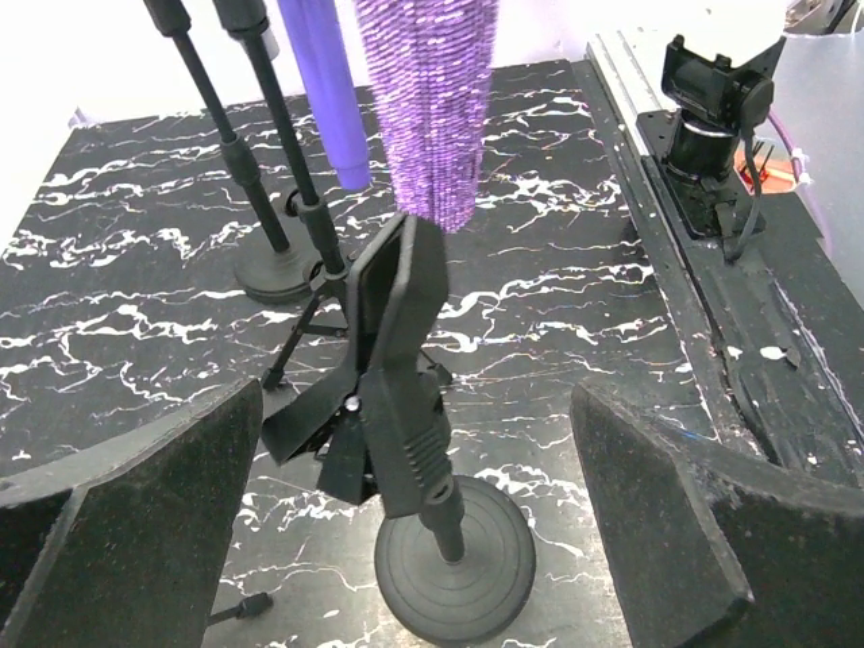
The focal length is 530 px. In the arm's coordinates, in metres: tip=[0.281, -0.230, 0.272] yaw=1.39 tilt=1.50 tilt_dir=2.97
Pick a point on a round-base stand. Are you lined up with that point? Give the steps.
Round-base stand: at (461, 604)
Going straight down, the gripper lands at: (415, 392)
Error right in the image: about -0.003 m
Error up in the image: about -0.018 m
Image right, in the arm's axes = (cos(yaw), sin(yaw)) = (cos(1.39), sin(1.39)) = (0.180, 0.984)
Image up, in the arm's axes = (-sin(yaw), cos(yaw)) = (-0.984, 0.180)
Move = error right * image right + error up * image up = -0.003 * (0.180, 0.984) + (-0.018) * (-0.984, 0.180) = (0.017, -0.006) m
Goal = tip + move = (0.281, -0.230) + (0.017, -0.006) = (0.298, -0.236) m
Distance to move = sqrt(0.017^2 + (-0.006)^2) = 0.018 m
Lined up (within 0.02 m)? 0.018 < 0.02, so yes
